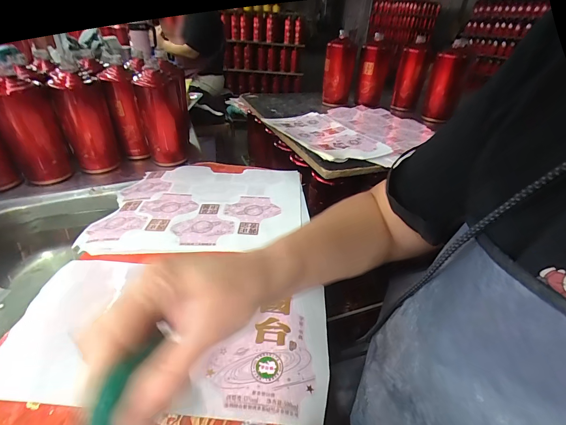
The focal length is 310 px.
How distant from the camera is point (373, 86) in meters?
0.824

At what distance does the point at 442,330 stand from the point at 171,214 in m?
0.398

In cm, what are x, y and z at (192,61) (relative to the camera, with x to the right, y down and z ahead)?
(-33.8, -56.3, 115.9)

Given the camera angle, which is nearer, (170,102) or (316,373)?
(316,373)

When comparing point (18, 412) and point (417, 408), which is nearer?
point (417, 408)

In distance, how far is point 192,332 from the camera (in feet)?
0.575

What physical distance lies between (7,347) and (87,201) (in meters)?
0.284

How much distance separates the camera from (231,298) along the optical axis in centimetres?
19.2

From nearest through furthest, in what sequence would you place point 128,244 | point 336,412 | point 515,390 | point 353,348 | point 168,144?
point 515,390 → point 336,412 → point 128,244 → point 168,144 → point 353,348

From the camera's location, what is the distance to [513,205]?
172 mm

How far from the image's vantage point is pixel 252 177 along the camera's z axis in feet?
1.898

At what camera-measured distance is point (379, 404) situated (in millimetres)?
235

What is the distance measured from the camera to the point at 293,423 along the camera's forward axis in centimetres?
24.4

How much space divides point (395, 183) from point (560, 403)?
0.658ft

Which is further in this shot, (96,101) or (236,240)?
(96,101)

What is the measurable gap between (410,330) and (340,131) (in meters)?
0.525

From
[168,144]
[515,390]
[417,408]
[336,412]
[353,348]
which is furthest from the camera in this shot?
[353,348]

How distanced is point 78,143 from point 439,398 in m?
0.641

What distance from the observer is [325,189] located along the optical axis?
0.608m

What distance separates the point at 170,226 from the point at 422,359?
362mm

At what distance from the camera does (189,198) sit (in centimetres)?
51.2

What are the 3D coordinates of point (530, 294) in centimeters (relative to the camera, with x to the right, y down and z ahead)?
(11.8, 3.9, 14.8)

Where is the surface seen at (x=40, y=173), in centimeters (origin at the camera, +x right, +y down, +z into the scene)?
(-42.1, -6.8, 53.9)
